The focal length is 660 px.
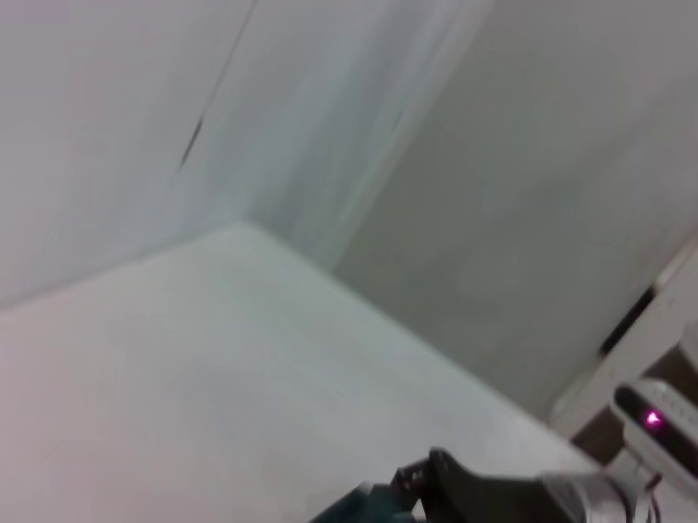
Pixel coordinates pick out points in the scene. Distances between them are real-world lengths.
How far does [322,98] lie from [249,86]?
0.683 ft

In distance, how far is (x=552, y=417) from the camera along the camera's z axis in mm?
1677

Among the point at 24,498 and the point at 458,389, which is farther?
the point at 458,389

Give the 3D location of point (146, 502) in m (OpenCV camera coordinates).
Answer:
(-0.122, 0.150, 0.420)

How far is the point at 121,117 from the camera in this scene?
1.502 feet

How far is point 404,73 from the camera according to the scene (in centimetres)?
107.3

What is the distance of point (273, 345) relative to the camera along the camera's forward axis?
2.090 feet

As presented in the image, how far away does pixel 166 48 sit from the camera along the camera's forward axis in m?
0.453

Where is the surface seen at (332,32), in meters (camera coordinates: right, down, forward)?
(-0.010, -0.242, 0.693)

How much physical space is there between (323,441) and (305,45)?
1.237 feet

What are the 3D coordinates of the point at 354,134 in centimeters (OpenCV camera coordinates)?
(2.0, -20.5, 104.3)

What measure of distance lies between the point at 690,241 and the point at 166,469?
137.5 centimetres

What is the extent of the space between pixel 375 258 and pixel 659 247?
2.121ft

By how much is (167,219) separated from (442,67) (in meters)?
0.875

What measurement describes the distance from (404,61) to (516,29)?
54.6 centimetres

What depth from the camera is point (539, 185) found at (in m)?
1.518

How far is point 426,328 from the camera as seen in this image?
5.538ft

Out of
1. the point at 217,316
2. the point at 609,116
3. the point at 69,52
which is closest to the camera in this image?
the point at 69,52

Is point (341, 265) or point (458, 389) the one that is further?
point (341, 265)

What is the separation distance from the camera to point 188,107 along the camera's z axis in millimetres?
530

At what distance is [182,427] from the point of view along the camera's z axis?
1.602 ft

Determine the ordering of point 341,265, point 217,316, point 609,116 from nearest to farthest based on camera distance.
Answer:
1. point 217,316
2. point 609,116
3. point 341,265

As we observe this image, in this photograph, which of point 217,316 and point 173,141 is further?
point 217,316
